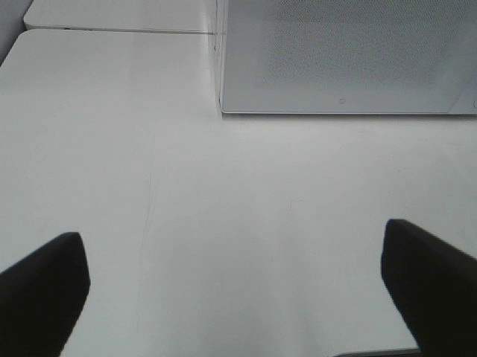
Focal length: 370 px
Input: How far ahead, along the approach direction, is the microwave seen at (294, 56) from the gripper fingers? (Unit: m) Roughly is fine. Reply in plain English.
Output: Around 0.39 m forward.
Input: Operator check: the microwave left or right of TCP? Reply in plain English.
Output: Right.
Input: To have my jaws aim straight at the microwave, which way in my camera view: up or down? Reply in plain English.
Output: Needs to go up.
